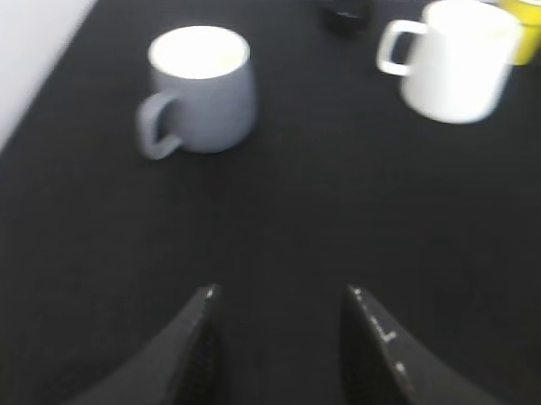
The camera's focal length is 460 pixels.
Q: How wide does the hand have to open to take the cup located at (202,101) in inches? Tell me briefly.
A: It measures about 3.4in.
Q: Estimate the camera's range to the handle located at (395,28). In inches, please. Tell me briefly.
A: Depth: 17.5in.
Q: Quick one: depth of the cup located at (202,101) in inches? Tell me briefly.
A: Estimated at 14.4in.
